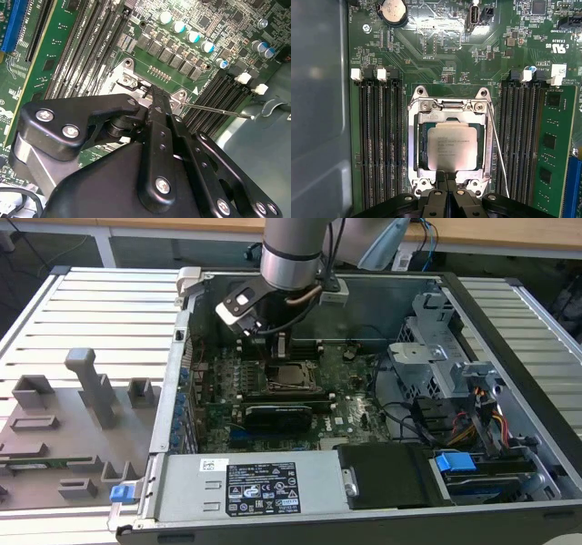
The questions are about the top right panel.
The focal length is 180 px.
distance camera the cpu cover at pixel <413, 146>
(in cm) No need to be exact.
Around 16cm.
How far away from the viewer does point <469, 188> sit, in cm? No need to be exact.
Around 17cm.
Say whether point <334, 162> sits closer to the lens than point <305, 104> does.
No.
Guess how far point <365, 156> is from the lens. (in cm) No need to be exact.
Around 16cm.
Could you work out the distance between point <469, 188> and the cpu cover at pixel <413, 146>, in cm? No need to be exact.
Around 6cm.
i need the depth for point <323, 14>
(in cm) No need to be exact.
Around 12cm.
